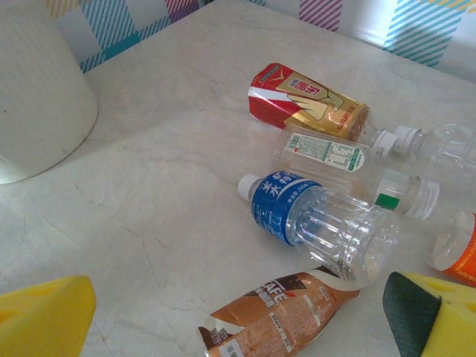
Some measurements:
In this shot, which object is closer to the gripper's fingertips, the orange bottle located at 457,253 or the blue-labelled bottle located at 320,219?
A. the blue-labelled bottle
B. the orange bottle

A.

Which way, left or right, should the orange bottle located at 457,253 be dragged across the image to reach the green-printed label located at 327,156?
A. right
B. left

B.

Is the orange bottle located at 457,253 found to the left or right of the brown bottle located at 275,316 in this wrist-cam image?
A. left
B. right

B.

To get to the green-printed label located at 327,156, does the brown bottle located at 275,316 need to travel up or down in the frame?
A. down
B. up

B.

